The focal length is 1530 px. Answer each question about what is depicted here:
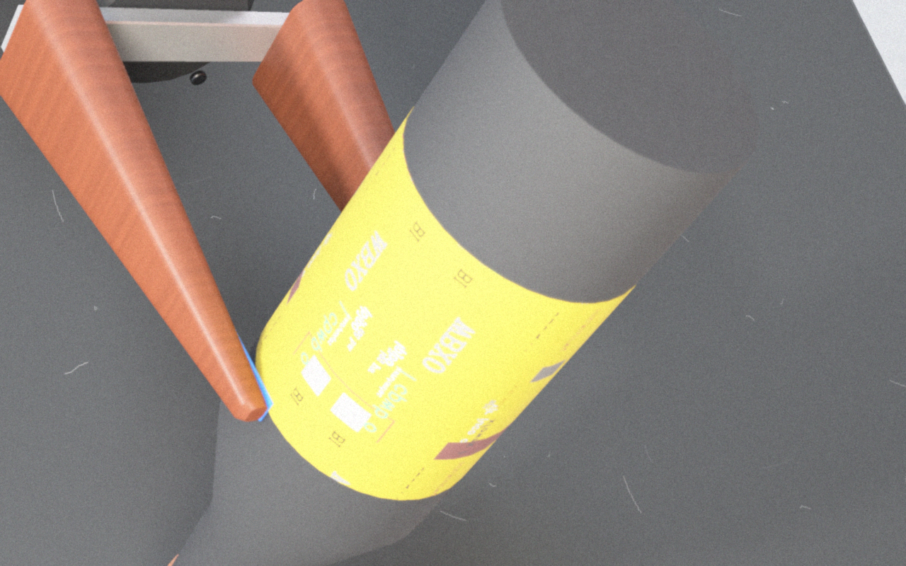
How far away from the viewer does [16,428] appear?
0.507m

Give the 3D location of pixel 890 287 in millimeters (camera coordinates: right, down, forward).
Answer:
(152, 2, 534)

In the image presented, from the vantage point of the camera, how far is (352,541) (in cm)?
36.5

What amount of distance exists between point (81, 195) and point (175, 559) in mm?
116

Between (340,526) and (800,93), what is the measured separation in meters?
0.289

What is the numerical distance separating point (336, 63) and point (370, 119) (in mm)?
20

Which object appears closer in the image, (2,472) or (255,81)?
(255,81)

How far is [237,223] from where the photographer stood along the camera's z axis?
0.541 meters

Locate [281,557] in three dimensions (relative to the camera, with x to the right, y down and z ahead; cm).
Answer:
(-4.3, 6.8, 38.2)

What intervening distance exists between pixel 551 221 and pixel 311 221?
261 millimetres

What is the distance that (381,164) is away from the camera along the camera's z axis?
0.322 m

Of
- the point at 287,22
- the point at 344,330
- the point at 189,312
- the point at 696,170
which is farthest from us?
the point at 287,22

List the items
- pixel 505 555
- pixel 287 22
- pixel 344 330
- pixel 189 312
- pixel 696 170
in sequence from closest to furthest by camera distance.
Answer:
pixel 696 170
pixel 344 330
pixel 189 312
pixel 287 22
pixel 505 555

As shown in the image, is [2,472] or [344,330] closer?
[344,330]

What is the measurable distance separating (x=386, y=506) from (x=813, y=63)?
0.975 ft

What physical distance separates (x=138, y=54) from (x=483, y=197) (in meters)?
0.159

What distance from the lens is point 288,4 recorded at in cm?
58.2

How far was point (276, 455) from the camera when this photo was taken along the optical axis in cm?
35.3

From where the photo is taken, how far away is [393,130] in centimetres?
42.2

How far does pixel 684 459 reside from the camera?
505mm

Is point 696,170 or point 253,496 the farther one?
point 253,496

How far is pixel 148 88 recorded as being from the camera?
1.853 ft

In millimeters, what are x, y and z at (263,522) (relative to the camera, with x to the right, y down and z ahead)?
(-45, 57, 368)
